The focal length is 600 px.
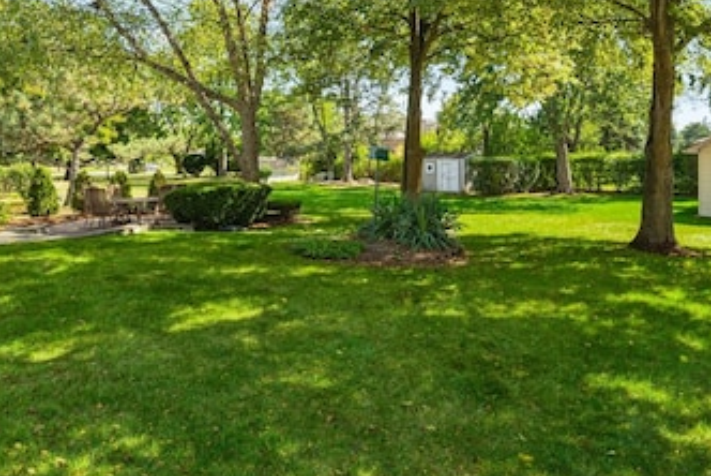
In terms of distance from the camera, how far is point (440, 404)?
14.3 feet

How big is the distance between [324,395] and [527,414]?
1430 mm

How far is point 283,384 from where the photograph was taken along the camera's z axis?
4.68 meters

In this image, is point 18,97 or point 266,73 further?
point 18,97

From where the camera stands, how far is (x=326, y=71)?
13824 mm

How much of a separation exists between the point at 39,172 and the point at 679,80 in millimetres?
19702

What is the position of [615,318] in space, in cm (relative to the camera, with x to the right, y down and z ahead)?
(282, 85, 634)

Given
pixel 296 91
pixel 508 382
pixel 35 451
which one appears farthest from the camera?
pixel 296 91

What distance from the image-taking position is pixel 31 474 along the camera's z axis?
3.50 m

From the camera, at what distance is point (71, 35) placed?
12949mm

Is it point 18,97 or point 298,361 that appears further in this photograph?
point 18,97

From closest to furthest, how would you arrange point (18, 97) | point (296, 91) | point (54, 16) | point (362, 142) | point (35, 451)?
point (35, 451) → point (54, 16) → point (296, 91) → point (18, 97) → point (362, 142)

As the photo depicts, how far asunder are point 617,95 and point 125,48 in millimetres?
19025

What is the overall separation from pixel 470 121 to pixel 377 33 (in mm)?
16307

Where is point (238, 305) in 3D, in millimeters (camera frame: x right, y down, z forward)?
(-1208, 687, 6794)

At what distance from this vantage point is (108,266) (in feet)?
29.0

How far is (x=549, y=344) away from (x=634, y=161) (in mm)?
21329

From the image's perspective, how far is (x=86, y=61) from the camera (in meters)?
13.5

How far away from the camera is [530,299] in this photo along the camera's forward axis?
7.17m

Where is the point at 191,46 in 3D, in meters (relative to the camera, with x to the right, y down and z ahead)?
(-4.14, -4.98, 15.66)

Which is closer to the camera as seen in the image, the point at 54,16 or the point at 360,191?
the point at 54,16

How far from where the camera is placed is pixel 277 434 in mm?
3934

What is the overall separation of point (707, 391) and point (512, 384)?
1.47 metres
